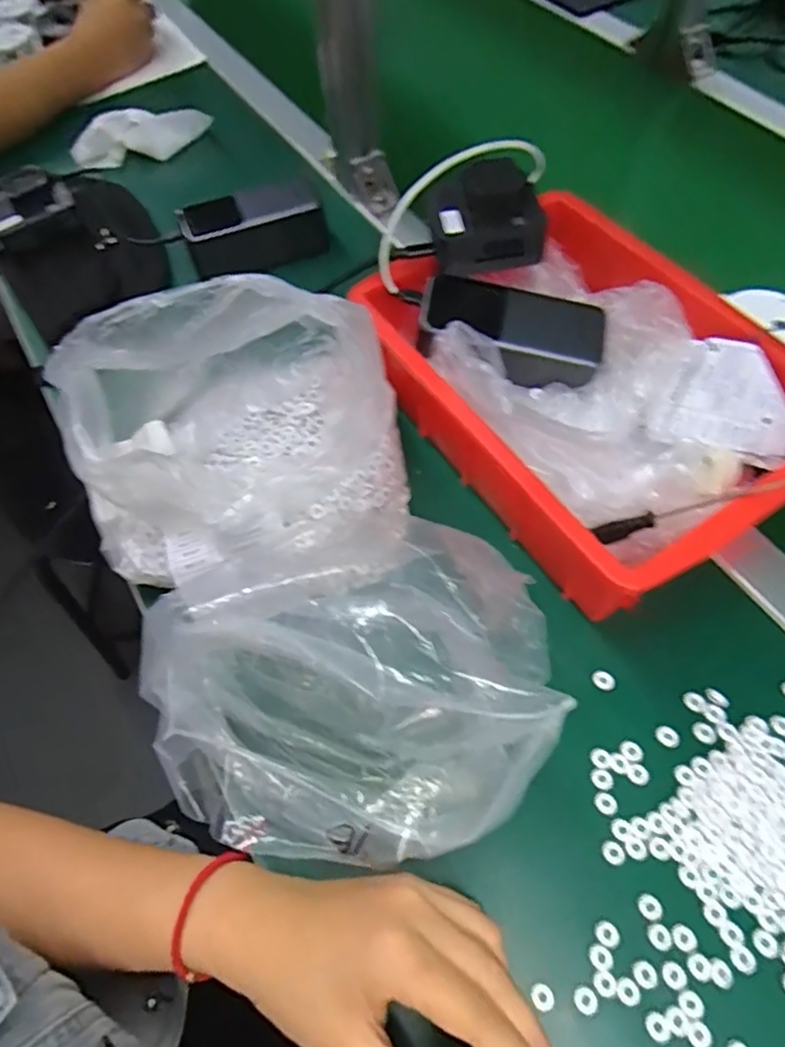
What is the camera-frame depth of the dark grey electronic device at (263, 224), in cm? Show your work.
Edge pixels: (188, 250), (323, 211)
True span across the view ≈ 13.1 cm
Span in the image = √((323 - 188)² + (250 - 211)²) = 141 px
Focal length ≈ 620 px
Depth = focal length · true span / span in the image = 620 · 13.1 / 141 = 57.6 cm
